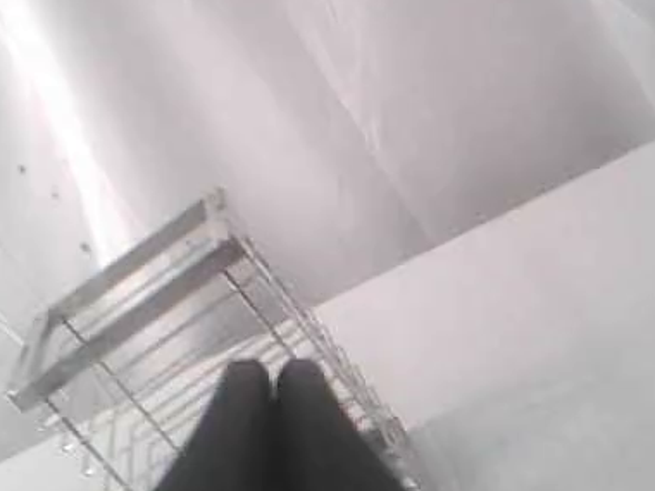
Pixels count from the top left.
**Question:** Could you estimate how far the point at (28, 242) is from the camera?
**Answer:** 88.0 centimetres.

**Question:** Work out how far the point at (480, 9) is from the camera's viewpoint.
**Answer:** 81.2 centimetres.

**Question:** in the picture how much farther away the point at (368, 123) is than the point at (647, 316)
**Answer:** 29.7 centimetres.

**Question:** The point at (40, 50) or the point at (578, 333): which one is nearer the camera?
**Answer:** The point at (578, 333).

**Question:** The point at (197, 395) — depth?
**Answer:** 77.8 centimetres.

